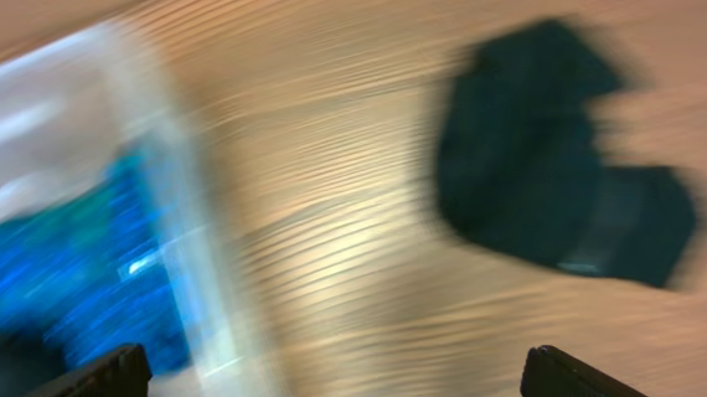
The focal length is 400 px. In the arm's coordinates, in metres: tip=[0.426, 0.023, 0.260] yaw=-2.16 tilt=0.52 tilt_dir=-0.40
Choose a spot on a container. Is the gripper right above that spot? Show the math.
Container: pixel (42, 117)
Where the gripper would land: (368, 282)
Offset right in the picture ≈ -0.253 m
Offset up in the picture ≈ 0.129 m
Picture right, in the arm's axes = (cos(yaw), sin(yaw)) = (cos(-2.16), sin(-2.16)) = (-0.556, -0.831)
Picture up, in the arm's axes = (-sin(yaw), cos(yaw)) = (0.831, -0.556)
Move = offset right × picture right + offset up × picture up = -0.253 × (-0.556, -0.831) + 0.129 × (0.831, -0.556) = (0.248, 0.139) m
Goal = tip + move = (0.426, 0.023) + (0.248, 0.139) = (0.674, 0.162) m
Distance to move = √(0.248² + 0.139²) = 0.284 m
Lined up (within 0.02 m)? 0.284 ≥ 0.02, so no
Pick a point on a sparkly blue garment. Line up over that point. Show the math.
Sparkly blue garment: pixel (63, 282)
Where the gripper would land: (368, 282)
Offset right in the picture ≈ -0.254 m
Offset up in the picture ≈ -0.001 m
Picture right, in the arm's axes = (cos(yaw), sin(yaw)) = (cos(-2.16), sin(-2.16)) = (-0.556, -0.831)
Picture up, in the arm's axes = (-sin(yaw), cos(yaw)) = (0.831, -0.556)
Move = offset right × picture right + offset up × picture up = -0.254 × (-0.556, -0.831) + (-0.001) × (0.831, -0.556) = (0.140, 0.212) m
Goal = tip + move = (0.426, 0.023) + (0.140, 0.212) = (0.566, 0.235) m
Distance to move = √(0.140² + 0.212²) = 0.254 m
Lined up to begin with (within 0.02 m)? 0.254 ≥ 0.02, so no
